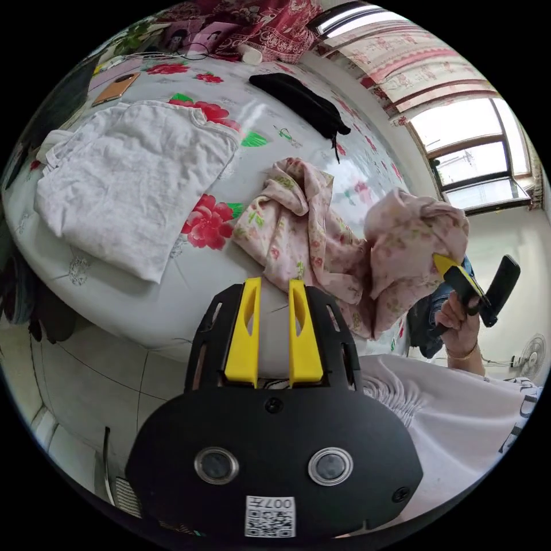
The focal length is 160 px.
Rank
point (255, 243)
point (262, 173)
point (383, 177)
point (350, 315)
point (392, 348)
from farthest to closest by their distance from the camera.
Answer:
point (383, 177)
point (392, 348)
point (350, 315)
point (262, 173)
point (255, 243)

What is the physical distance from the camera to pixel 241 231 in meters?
0.194

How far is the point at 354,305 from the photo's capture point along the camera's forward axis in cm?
32.6

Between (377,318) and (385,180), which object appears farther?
(385,180)

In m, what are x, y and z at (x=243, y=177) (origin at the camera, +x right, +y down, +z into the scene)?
(-0.057, -0.174, 0.237)

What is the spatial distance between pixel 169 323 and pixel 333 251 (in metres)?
0.286

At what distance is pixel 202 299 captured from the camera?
7.21 inches

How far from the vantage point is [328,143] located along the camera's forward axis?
424mm

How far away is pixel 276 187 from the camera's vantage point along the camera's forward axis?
229 mm

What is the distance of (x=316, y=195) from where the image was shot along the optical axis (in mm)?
252

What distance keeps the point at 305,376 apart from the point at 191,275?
0.563ft

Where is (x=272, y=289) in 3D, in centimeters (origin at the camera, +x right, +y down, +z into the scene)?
(-0.7, 1.3, 23.8)

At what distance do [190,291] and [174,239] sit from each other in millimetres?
63

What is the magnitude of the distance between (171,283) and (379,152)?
5.108 feet

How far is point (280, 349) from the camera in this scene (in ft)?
0.781

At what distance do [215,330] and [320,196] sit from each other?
27.6 cm

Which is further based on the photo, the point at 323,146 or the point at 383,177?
the point at 383,177

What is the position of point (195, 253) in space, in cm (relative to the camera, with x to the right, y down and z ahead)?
(-10.2, -3.3, 18.5)

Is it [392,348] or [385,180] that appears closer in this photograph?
[392,348]

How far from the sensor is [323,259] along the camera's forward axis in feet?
0.881

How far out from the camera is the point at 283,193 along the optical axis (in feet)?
0.755

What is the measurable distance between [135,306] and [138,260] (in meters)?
0.056

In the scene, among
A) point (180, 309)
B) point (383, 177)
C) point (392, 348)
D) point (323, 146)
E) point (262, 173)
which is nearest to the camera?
point (180, 309)
